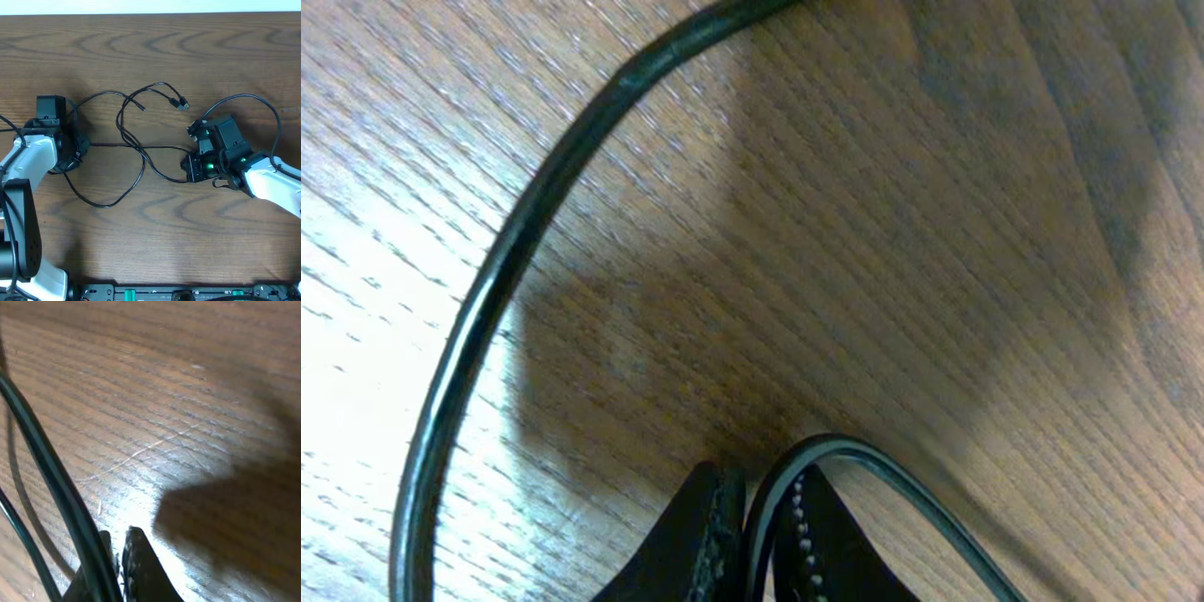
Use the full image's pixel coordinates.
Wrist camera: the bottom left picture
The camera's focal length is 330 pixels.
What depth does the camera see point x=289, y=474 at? 9.7 cm.
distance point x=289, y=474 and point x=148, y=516 4.6 cm.
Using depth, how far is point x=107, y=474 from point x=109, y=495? 0.7 cm.
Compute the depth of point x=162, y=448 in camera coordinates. 11.1 cm.
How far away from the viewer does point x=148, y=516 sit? 11.4 cm.
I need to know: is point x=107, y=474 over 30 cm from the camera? No.
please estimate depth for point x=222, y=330 10.1 cm.
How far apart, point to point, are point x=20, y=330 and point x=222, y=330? 8.4 cm.
